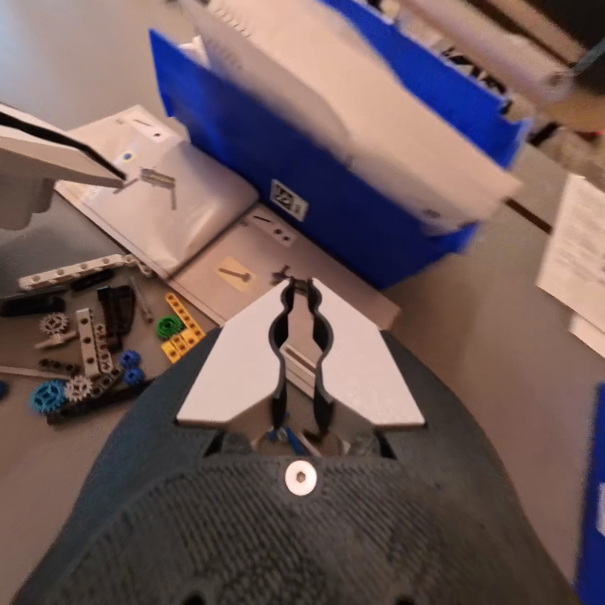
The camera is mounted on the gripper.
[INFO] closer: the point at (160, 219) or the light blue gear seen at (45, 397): the light blue gear seen at (45, 397)
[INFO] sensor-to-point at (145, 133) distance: 10.8 inches
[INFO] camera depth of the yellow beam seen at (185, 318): 8.4 inches
